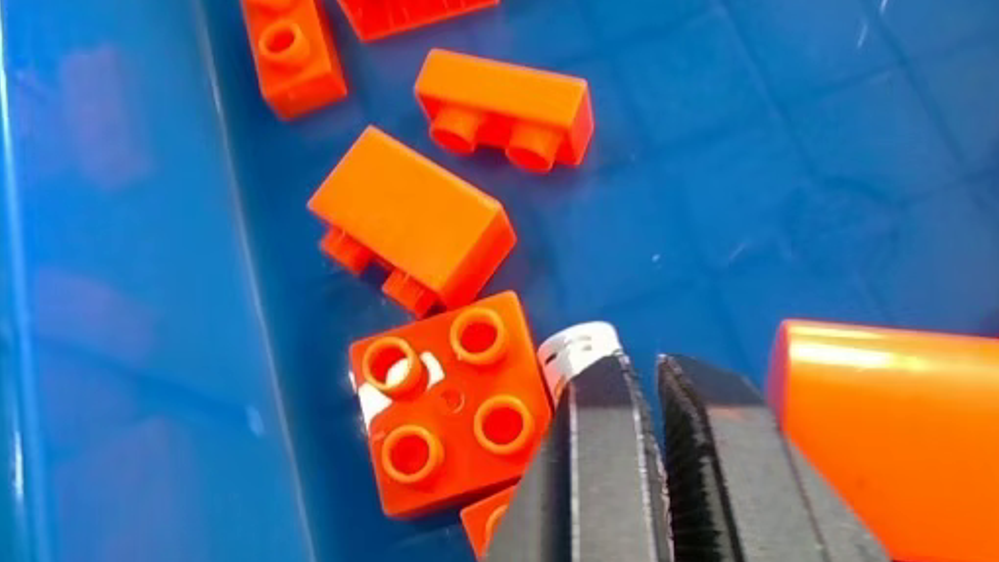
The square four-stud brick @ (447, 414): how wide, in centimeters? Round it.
3
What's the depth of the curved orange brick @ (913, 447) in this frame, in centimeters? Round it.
10
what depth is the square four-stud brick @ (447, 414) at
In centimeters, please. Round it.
13
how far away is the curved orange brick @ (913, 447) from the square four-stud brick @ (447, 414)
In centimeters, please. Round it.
7
